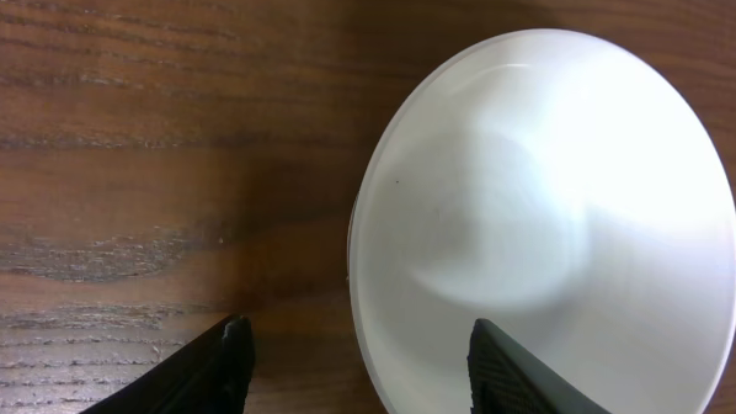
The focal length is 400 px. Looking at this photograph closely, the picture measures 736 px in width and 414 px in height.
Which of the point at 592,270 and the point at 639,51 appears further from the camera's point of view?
the point at 639,51

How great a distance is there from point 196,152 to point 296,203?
0.110 ft

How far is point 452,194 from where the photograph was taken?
141 millimetres

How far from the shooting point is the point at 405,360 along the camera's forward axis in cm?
13.0

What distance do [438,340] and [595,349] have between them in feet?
0.170

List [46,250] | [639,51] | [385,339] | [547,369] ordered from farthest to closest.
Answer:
1. [639,51]
2. [385,339]
3. [46,250]
4. [547,369]

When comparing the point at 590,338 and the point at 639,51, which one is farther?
the point at 639,51

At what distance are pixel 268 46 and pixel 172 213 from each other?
0.196ft

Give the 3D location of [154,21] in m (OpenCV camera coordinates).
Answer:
(-0.063, -0.055, 0.115)

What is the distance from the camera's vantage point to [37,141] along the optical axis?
4.14 inches

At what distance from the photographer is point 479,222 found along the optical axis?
0.477 ft

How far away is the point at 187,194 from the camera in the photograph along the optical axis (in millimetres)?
117

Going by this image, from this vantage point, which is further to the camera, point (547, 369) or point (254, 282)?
point (254, 282)

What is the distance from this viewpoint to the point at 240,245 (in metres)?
0.121

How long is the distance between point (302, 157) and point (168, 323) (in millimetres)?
64

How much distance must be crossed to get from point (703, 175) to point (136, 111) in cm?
16.6

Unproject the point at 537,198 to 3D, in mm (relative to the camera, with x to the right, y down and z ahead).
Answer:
(64, -3, 152)

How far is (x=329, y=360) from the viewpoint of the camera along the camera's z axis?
0.129 metres

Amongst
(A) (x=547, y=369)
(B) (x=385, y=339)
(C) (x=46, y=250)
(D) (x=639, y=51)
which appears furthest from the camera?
(D) (x=639, y=51)

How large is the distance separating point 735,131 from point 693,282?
116 mm

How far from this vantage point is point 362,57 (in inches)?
5.31

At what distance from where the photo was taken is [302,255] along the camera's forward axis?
0.127 meters

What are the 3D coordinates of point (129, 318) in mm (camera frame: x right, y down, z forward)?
(-68, 32, 111)
